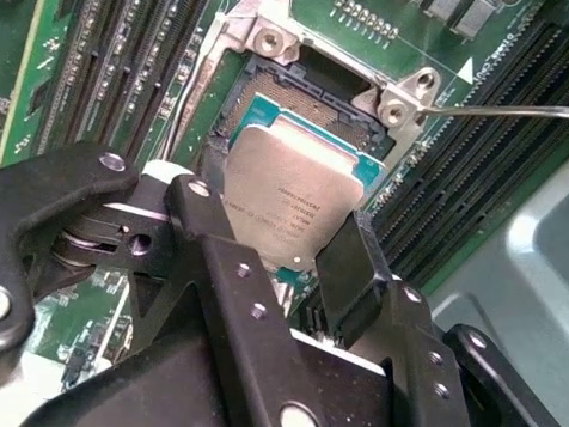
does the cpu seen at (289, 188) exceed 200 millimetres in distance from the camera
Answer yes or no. no
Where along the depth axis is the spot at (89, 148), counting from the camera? 104 millimetres
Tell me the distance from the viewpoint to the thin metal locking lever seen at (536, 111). 120 millimetres
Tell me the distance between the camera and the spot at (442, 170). 175 millimetres
